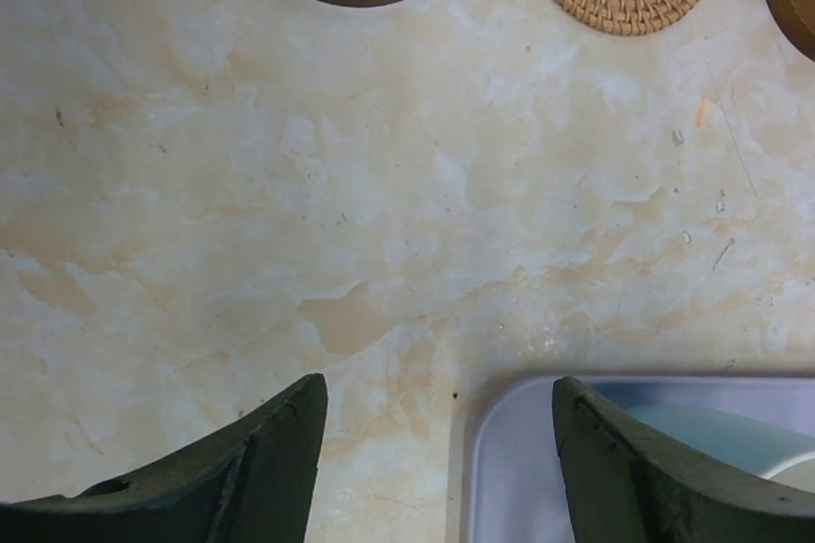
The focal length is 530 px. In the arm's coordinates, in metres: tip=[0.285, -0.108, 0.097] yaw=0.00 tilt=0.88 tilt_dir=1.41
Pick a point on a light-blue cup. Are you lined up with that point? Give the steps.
Light-blue cup: pixel (788, 457)
Going straight down, the gripper lands at: (408, 365)
Gap right in the image ≈ 0.096 m
Gap up in the image ≈ -0.019 m
Image right, in the arm's axes = (cos(yaw), sin(yaw)) = (cos(0.00), sin(0.00)) = (1.000, 0.000)
Image up, in the arm's axes = (-sin(yaw), cos(yaw)) = (0.000, 1.000)
Move = gap right × image right + gap up × image up = 0.096 × (1.000, 0.000) + (-0.019) × (0.000, 1.000) = (0.096, -0.019) m
New position = tip + move = (0.285, -0.108) + (0.096, -0.019) = (0.381, -0.127) m
Distance to move = √(0.096² + (-0.019)²) = 0.098 m
Lined up (within 0.02 m)? 0.098 ≥ 0.02, so no
